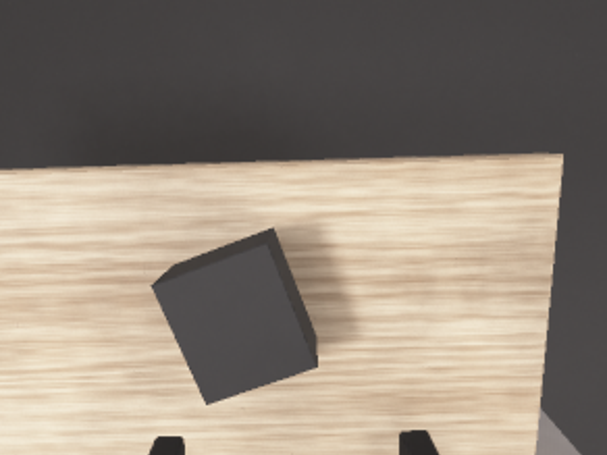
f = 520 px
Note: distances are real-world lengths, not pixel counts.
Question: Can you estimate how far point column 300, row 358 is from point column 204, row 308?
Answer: The Euclidean distance from point column 204, row 308 to point column 300, row 358 measures 5.6 centimeters.

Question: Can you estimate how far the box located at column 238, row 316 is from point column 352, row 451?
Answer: The Euclidean distance from point column 352, row 451 to the box located at column 238, row 316 measures 13.4 centimeters.

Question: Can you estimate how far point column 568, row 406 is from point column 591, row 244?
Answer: The Euclidean distance from point column 591, row 244 to point column 568, row 406 measures 41.3 centimeters.

